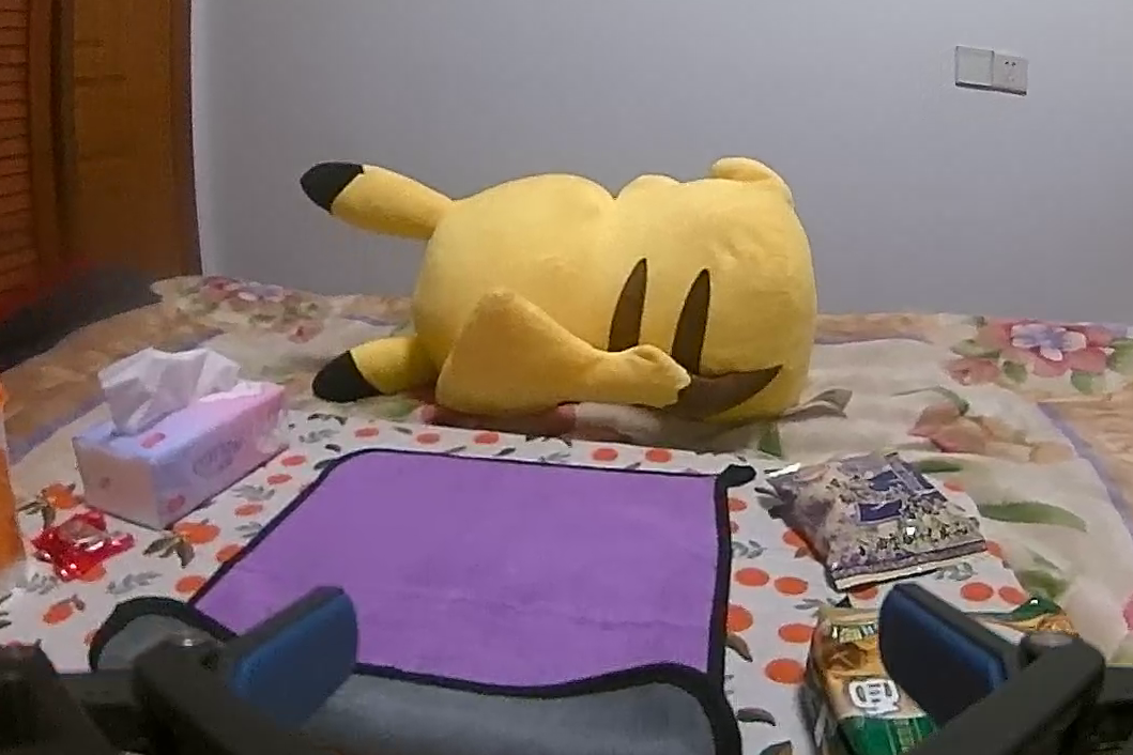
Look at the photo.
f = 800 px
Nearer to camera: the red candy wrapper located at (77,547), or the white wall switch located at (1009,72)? the red candy wrapper
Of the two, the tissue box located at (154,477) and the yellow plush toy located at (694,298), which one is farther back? the yellow plush toy
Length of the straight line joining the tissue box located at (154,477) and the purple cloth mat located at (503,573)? about 25.0 cm
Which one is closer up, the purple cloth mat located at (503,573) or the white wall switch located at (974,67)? the purple cloth mat
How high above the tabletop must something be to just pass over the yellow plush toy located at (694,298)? about 19.2 cm
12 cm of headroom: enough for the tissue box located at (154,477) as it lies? yep
